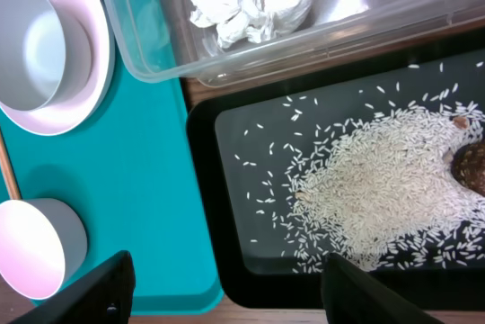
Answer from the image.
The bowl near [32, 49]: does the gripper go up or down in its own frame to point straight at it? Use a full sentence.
For pointing at the bowl near [32, 49], the required vertical shift in the gripper's frame is up.

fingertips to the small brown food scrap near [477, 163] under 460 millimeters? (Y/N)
Y

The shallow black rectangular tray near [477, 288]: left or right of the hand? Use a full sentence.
For alignment with the shallow black rectangular tray near [477, 288], the direction of travel is right.

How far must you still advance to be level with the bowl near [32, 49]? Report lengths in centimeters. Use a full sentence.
Measured along the approach axis, the fingertips are short of the bowl near [32, 49] by 28.0 centimeters.

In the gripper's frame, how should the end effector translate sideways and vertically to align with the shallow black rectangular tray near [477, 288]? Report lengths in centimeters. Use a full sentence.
To center the shallow black rectangular tray near [477, 288] on the tool axis, the gripper moves 18.7 centimeters to the right and 10.5 centimeters down.

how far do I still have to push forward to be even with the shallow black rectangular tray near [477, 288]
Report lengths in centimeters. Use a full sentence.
Along the tool axis, the shallow black rectangular tray near [477, 288] sits beyond the tool tip by 8.7 centimeters.

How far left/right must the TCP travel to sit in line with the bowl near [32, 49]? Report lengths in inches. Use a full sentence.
The left/right displacement of the bowl near [32, 49] relative to the tool tip is 8.8 inches to the left.

